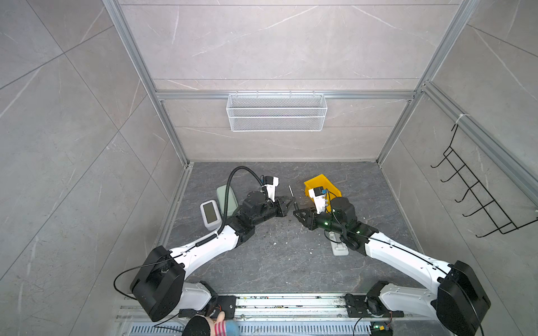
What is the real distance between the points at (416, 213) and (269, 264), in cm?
74.8
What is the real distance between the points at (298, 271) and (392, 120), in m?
0.890
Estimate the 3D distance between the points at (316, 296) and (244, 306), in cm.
27.5
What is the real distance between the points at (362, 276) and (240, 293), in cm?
49.0
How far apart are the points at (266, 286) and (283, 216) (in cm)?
32.7
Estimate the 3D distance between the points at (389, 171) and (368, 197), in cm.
27.9
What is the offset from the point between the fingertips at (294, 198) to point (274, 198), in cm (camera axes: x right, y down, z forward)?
-7.6, -0.6, -7.4
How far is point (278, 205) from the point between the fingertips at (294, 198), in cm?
10.7
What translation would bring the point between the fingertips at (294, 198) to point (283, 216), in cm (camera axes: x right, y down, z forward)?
-4.8, 5.1, -8.9
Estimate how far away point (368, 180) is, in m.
1.151
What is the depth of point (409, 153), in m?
1.035
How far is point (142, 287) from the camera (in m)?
0.434
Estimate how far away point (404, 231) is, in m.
0.954
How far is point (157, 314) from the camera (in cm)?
41.8
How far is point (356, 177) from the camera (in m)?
1.163
